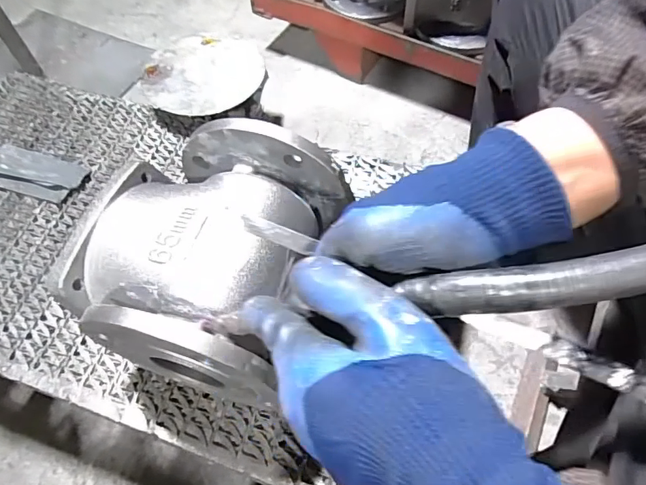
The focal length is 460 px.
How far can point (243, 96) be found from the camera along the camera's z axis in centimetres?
61.8

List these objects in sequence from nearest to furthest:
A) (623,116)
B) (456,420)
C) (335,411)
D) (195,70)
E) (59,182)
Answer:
(456,420) → (335,411) → (623,116) → (59,182) → (195,70)

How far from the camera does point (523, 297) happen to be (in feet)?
0.671

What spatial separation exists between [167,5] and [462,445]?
1.229 meters

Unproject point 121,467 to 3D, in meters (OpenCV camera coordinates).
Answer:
(-0.266, 0.296, 0.604)

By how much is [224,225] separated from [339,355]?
20.6 centimetres

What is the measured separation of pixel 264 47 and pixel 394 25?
1.105ft

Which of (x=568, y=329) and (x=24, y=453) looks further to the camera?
(x=24, y=453)

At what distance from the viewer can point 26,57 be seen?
3.034 feet

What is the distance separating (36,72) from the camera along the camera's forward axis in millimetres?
949

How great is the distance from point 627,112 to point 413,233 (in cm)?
11.6

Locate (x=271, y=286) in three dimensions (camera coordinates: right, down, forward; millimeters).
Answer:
(-41, 35, 364)

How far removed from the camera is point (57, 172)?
58.5 centimetres

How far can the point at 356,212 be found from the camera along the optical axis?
0.237 metres

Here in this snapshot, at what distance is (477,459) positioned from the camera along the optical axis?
16.6 centimetres

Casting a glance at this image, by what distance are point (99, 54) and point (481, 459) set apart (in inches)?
45.54

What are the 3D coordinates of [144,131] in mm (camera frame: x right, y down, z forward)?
(-249, -155, 639)

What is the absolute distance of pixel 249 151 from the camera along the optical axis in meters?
0.405

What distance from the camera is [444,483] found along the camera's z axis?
0.167m

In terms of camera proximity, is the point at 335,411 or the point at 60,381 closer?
the point at 335,411

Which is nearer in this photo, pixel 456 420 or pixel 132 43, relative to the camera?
pixel 456 420

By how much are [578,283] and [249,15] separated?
41.79 inches

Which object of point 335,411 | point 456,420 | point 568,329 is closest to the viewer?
point 456,420
